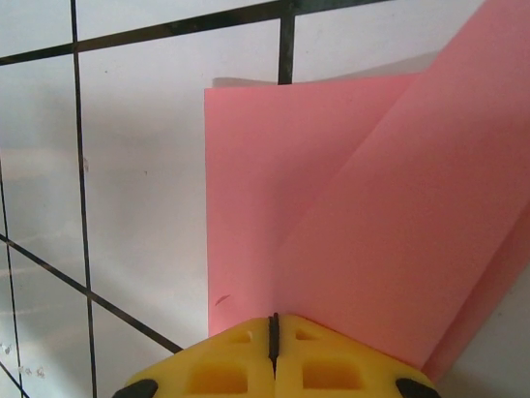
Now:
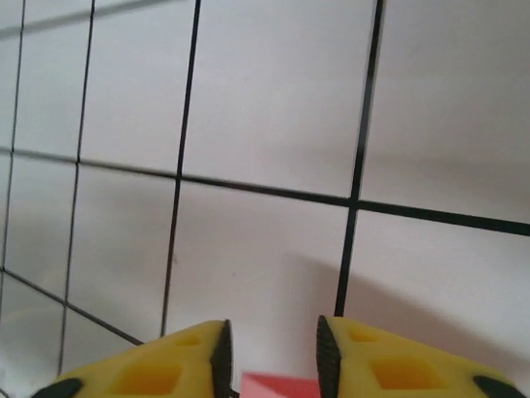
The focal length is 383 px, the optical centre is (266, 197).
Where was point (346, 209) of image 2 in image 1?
[277, 21]
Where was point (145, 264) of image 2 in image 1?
[61, 180]
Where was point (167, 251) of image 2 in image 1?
[78, 157]
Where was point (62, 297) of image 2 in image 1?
[4, 235]
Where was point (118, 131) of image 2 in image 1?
[14, 7]
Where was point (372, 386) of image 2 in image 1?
on the gripper
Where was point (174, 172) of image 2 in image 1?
[71, 43]
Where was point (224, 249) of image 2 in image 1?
[132, 139]
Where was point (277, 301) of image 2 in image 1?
[198, 205]
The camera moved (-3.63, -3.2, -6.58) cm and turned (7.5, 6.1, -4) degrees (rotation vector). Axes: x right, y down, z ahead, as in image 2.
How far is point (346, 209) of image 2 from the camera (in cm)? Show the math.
Same point in image 1: (277, 21)
Lens distortion: small
Corrected for the turn = (277, 21) rotated by (-7.5, -6.1, 4) degrees = (247, 78)
Parallax in y = 78 - 209 = -131 px
Pixels from centre = 78 - 197 = -119 px
Depth = (focal length * move down - pixels from centre * move ahead) / parallax = (383 * (-3.2) - (-119) * (-6.58)) / (-131) = (-1225.6 - 783.02) / (-131) = -2008.62 / (-131) = 15.3 cm
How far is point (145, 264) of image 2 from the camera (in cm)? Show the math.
Same point in image 1: (61, 180)
Lens distortion: small
Corrected for the turn = (61, 180) rotated by (-7.5, -6.1, 4) degrees = (5, 214)
Parallax in x = 5 - 145 = -140 px
Pixels from centre = 5 - 266 = -261 px
Depth = (focal length * move right - pixels from centre * move ahead) / parallax = (383 * (-3.63) - (-261) * (-6.58)) / (-140) = (-1390.29 - 1717.38) / (-140) = -3107.67 / (-140) = 22.2 cm
